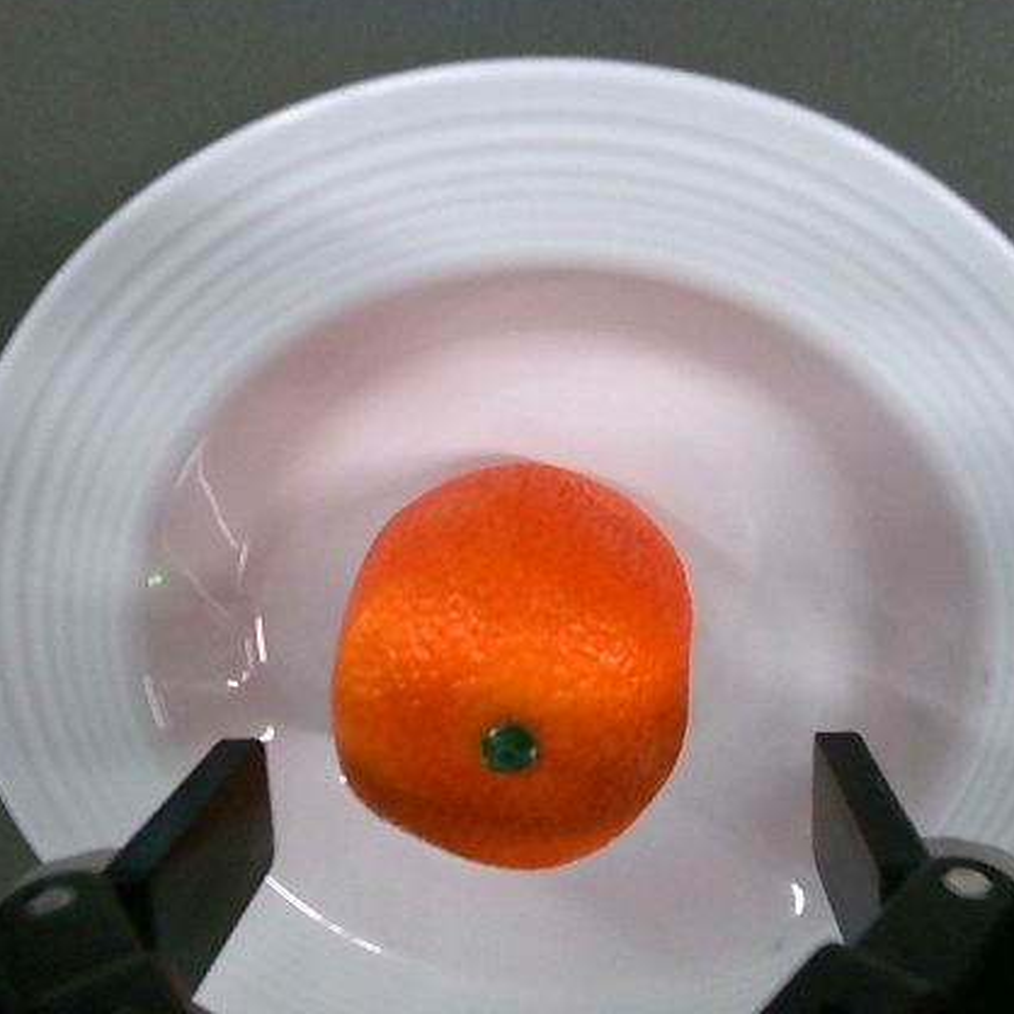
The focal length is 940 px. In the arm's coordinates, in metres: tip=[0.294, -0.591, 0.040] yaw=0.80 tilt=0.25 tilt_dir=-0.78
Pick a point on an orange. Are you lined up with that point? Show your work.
Orange: pixel (513, 663)
Going straight down, the gripper lands at: (545, 797)
Error right in the image: about -0.002 m
Error up in the image: about 0.039 m
Image right, in the arm's axes = (cos(yaw), sin(yaw)) = (cos(0.80), sin(0.80)) = (0.697, 0.717)
Image up, in the arm's axes = (-sin(yaw), cos(yaw)) = (-0.717, 0.697)
Move = error right * image right + error up * image up = -0.002 * (0.697, 0.717) + 0.039 * (-0.717, 0.697) = (-0.029, 0.026) m
Target = tip + move = (0.294, -0.591) + (-0.029, 0.026) = (0.265, -0.565) m
Length of the move = sqrt((-0.029)^2 + 0.026^2) = 0.039 m
Lined up (within 0.02 m)? 0.039 >= 0.02, so no
